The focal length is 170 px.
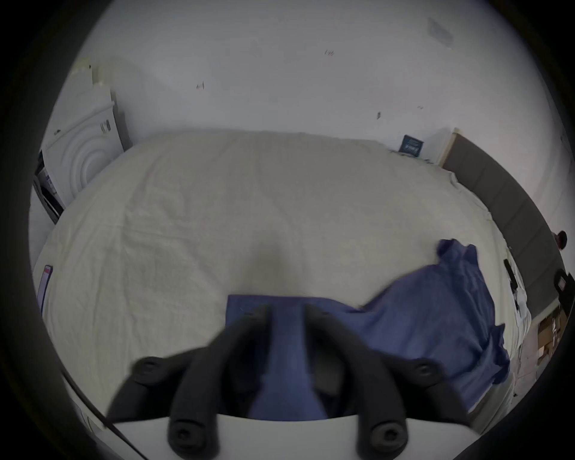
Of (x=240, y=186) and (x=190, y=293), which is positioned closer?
(x=190, y=293)

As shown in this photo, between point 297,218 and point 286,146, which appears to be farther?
point 286,146

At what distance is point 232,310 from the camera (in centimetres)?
20.6

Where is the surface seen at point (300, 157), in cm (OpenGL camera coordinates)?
(4.1, 24.6, -53.5)

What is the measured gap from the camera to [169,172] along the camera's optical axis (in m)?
0.419

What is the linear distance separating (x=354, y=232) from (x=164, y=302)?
0.362 m

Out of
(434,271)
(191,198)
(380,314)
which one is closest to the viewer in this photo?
(380,314)

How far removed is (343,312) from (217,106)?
102.2 cm

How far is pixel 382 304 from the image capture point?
0.211 m

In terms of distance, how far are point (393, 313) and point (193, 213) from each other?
406 millimetres

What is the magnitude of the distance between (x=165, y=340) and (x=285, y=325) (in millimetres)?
175

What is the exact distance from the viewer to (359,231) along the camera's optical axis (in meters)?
0.329

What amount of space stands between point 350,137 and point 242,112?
24.37 inches

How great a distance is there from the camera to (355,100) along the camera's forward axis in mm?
678

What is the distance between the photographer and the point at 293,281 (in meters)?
0.249

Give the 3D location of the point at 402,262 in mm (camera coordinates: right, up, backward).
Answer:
(229, -64, -288)

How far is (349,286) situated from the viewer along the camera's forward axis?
0.820 feet

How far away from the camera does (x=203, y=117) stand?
0.733m

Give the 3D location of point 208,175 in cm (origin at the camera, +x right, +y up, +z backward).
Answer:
(-21.7, 15.1, -41.6)

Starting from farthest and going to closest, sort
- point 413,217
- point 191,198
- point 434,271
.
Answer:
point 413,217
point 191,198
point 434,271

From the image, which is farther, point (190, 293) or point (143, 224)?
point (143, 224)

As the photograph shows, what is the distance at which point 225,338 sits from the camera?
6.5cm

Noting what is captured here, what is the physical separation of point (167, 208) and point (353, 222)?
1.351ft
